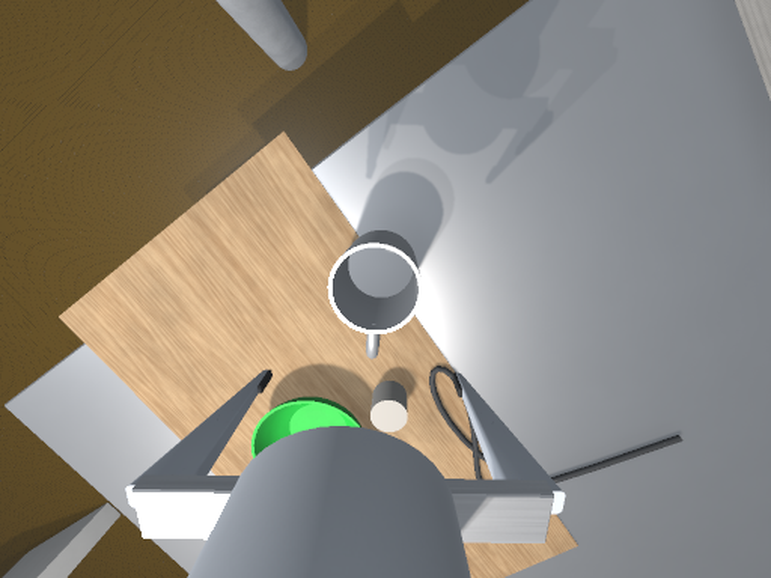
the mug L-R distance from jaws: 2 millimetres right
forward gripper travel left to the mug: 165 millimetres
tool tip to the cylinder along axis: 134 millimetres
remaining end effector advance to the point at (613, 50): 161 millimetres
